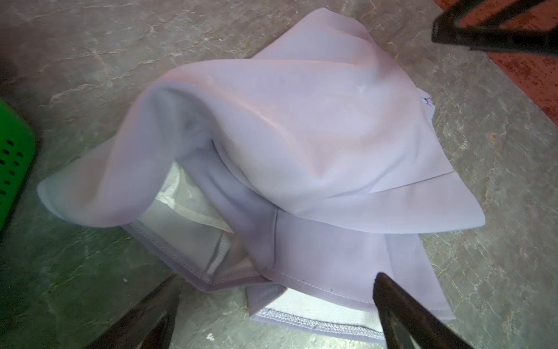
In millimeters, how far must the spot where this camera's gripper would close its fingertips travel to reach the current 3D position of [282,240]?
67

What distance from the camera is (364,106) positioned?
185 millimetres

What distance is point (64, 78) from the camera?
20.3 cm

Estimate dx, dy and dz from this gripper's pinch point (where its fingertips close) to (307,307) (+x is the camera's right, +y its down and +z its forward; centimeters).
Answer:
(2.7, 6.0, 7.7)

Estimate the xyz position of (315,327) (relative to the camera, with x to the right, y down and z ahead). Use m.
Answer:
(0.033, 0.125, 0.168)

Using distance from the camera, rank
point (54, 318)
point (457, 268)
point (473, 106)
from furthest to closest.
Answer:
point (473, 106) > point (457, 268) > point (54, 318)

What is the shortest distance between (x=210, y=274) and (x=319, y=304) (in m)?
0.10

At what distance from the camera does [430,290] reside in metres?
0.19

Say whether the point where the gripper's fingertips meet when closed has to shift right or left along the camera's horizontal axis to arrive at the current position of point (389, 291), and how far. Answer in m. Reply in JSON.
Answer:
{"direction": "right", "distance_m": 0.047}

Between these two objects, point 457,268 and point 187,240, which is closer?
point 187,240

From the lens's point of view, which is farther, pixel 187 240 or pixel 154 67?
pixel 154 67

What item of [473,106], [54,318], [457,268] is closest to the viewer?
[54,318]

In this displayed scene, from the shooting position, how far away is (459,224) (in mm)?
187

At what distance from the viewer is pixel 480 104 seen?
306 millimetres

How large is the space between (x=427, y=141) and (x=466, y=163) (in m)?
0.11

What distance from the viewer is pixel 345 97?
0.593 ft

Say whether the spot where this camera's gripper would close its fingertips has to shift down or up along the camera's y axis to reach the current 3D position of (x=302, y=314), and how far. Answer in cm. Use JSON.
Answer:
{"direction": "down", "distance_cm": 6.4}

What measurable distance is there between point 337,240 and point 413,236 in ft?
0.32

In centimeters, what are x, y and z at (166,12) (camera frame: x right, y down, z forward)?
(-14.5, -19.8, 25.7)

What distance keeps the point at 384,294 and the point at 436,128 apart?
0.28m

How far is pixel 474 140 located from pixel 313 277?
0.31 m

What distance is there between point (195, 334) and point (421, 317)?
0.524 feet

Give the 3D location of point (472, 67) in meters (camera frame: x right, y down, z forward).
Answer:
(0.335, -0.168, 0.334)

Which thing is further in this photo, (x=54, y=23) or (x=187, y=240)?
(x=54, y=23)

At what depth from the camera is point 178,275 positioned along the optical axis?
0.540 ft

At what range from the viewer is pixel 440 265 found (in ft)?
0.68

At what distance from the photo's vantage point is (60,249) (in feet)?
0.51
